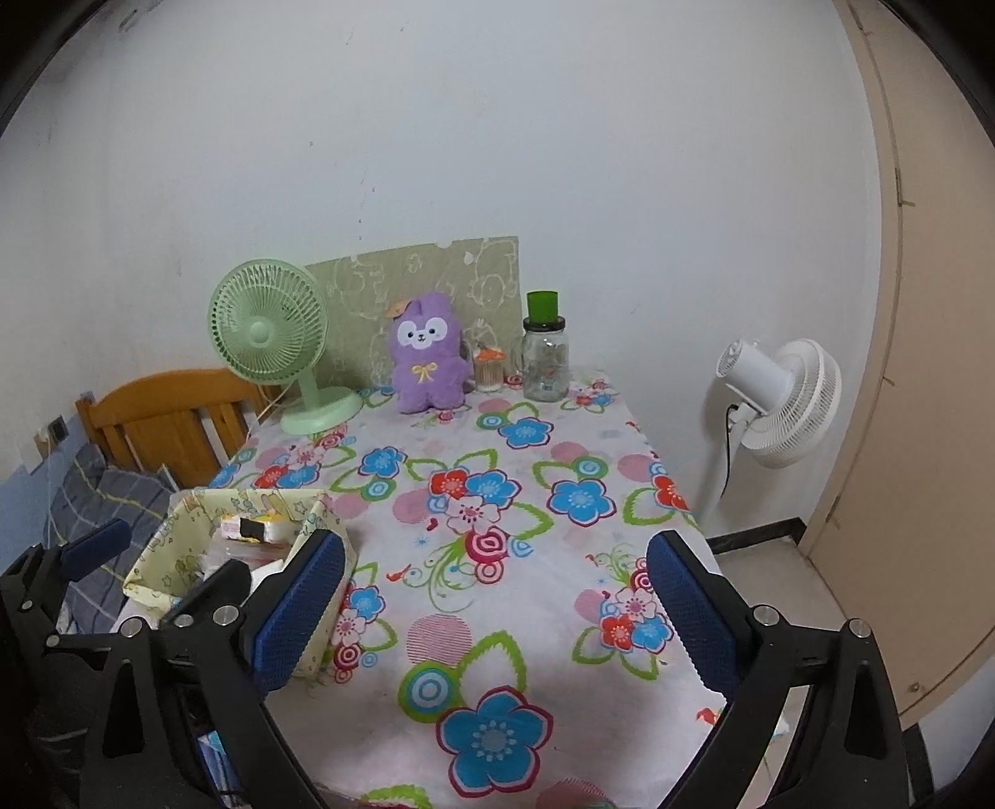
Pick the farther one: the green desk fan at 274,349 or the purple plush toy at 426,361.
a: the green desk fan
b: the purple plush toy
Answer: b
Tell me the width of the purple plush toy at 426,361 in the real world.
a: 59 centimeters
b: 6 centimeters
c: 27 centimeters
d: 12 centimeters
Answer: d
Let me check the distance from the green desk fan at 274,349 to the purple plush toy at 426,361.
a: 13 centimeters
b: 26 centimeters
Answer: b
